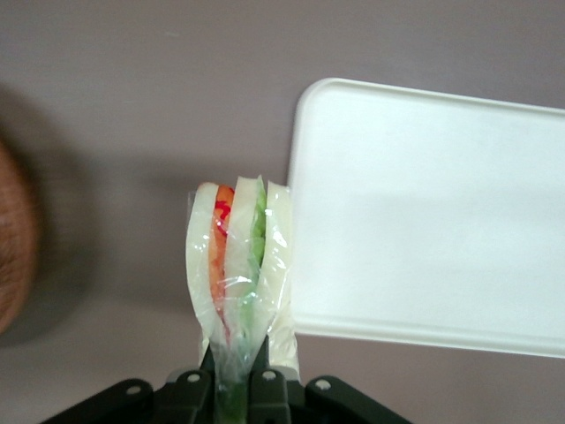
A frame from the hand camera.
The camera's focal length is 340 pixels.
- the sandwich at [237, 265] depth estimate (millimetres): 136
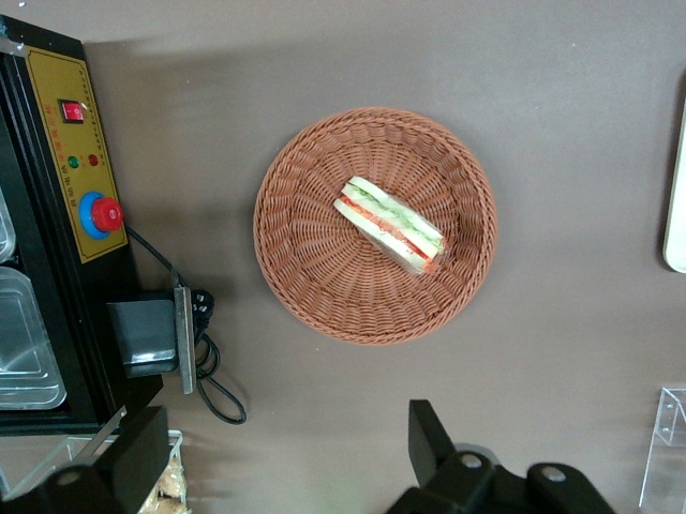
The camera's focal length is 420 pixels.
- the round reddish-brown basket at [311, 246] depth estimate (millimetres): 552
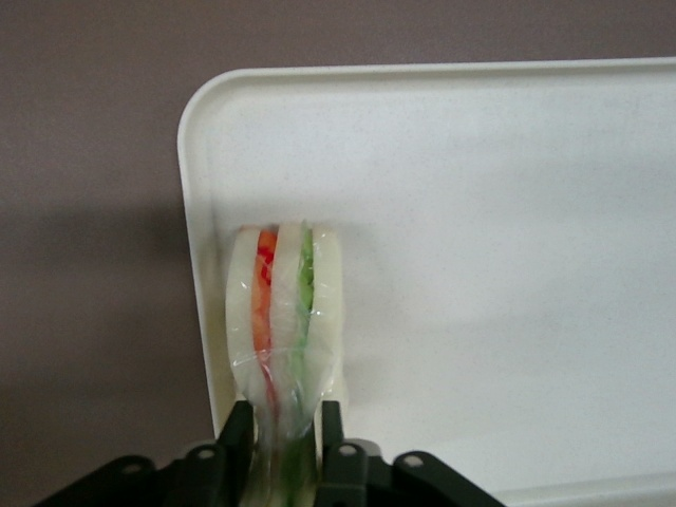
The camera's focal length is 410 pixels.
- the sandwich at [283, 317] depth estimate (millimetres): 154
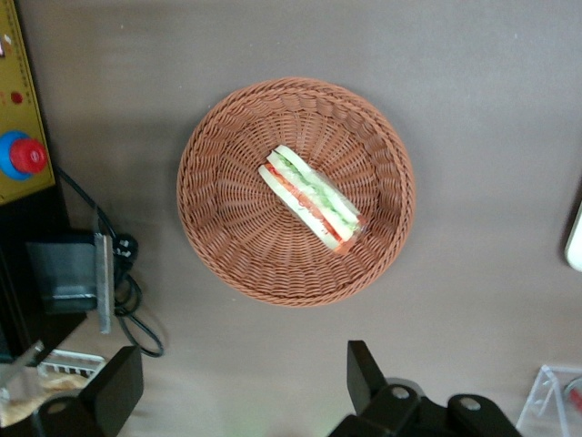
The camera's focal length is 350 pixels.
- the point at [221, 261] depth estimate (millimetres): 479
